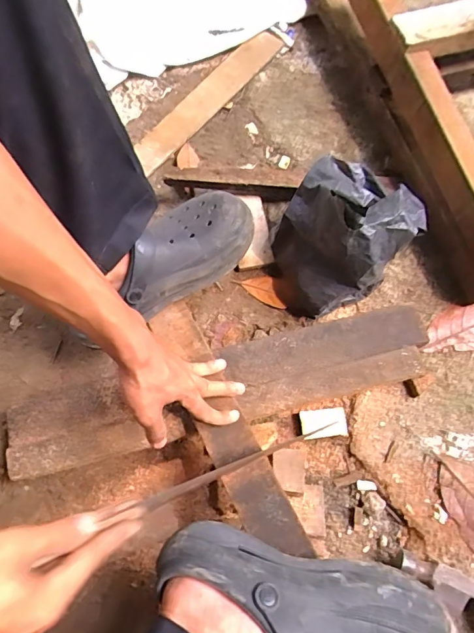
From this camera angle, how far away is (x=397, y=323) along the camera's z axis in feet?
1.982

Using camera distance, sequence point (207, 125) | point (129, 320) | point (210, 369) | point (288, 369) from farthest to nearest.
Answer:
point (207, 125)
point (288, 369)
point (210, 369)
point (129, 320)

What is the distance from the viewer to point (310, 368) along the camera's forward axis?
590mm

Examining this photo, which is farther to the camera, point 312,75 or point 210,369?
point 312,75

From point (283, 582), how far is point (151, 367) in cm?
21.8

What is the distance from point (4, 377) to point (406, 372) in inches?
21.91

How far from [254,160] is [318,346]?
353 mm

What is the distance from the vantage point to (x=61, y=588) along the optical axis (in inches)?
11.34

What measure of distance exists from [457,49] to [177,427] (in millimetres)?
701

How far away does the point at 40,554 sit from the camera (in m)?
0.297

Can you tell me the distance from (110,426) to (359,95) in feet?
2.245

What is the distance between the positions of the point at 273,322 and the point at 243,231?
172mm

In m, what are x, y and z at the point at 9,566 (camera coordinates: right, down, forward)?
(-0.138, 0.152, 0.270)

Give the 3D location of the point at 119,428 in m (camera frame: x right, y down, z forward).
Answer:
(-0.146, 0.139, 0.553)

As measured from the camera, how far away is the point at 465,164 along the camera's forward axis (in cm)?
59.6

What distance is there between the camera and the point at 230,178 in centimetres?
68.5

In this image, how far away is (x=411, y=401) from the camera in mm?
617

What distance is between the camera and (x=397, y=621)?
37.4 centimetres

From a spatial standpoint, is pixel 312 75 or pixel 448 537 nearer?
pixel 448 537

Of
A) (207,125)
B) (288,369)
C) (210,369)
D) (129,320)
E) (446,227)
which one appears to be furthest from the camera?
(207,125)

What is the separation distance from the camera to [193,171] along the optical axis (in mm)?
669

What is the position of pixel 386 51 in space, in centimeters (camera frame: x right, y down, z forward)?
(23.5, -41.5, 69.8)
